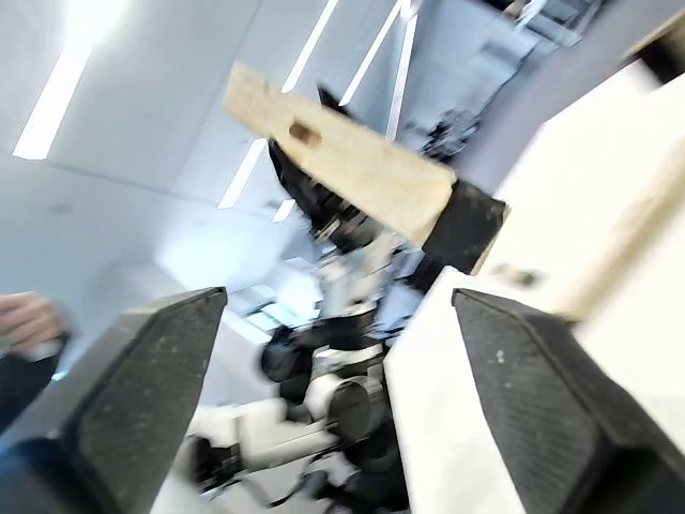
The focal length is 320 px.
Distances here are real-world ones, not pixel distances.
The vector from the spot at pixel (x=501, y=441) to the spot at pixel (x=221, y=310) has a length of 8.0 cm.
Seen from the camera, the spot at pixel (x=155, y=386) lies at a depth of 6.7 cm.
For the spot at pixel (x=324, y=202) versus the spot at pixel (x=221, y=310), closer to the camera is the spot at pixel (x=221, y=310).
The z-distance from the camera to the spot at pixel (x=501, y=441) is 7.5 cm.
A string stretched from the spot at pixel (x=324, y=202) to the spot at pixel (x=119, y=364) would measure 22.0 cm.
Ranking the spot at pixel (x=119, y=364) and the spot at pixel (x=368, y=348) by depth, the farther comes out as the spot at pixel (x=368, y=348).
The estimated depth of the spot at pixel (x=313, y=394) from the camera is 38.8 cm.
